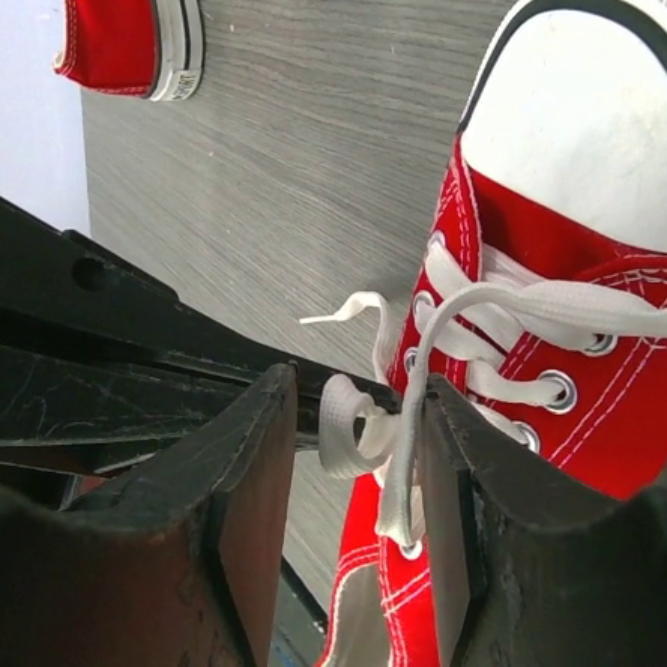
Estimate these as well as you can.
the shoe located at 131,54 left or right of hand:
left
fingers to the shoe located at 131,54 forward along the gripper's axis (centimeters):
22.8
